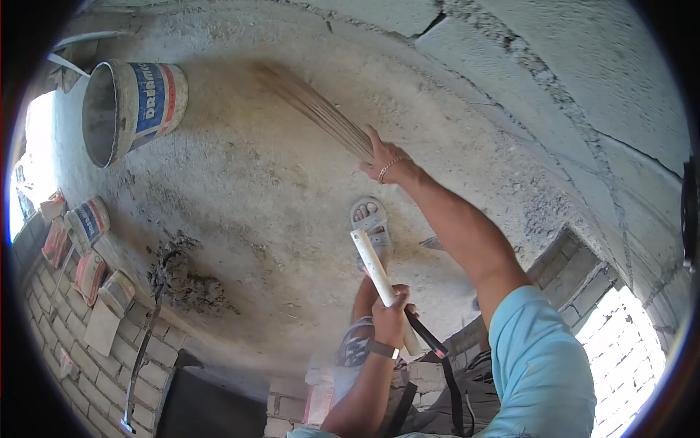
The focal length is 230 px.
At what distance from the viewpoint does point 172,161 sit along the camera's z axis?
63.1 cm

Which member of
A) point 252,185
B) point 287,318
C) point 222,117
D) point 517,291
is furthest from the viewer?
point 287,318

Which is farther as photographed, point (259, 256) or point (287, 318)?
point (287, 318)

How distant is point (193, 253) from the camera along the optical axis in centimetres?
84.0

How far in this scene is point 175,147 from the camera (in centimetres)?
60.4

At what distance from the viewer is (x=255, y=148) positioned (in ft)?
2.039

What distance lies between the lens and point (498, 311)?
192mm

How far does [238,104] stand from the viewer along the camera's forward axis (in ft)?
1.808

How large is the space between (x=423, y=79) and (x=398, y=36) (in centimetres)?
20.9

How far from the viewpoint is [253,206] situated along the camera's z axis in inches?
28.54

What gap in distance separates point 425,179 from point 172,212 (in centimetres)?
98.5

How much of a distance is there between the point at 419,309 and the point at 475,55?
1.025 meters

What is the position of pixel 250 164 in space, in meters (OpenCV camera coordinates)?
(-0.333, -0.157, 0.650)

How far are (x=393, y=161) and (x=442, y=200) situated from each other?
0.418 ft

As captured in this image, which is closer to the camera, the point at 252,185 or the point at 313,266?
the point at 252,185

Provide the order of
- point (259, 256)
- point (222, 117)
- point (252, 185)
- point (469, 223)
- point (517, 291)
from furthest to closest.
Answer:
point (259, 256) > point (252, 185) > point (222, 117) > point (469, 223) > point (517, 291)

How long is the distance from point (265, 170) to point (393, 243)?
49.6cm

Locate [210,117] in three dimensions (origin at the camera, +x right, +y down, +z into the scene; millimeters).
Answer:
(-470, -310, 569)

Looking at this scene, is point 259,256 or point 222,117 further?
point 259,256

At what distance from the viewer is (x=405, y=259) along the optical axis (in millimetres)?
822

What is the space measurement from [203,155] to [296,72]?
1.397ft

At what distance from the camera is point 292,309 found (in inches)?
39.49

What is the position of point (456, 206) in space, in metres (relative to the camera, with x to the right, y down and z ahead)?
(0.150, -0.010, 0.311)
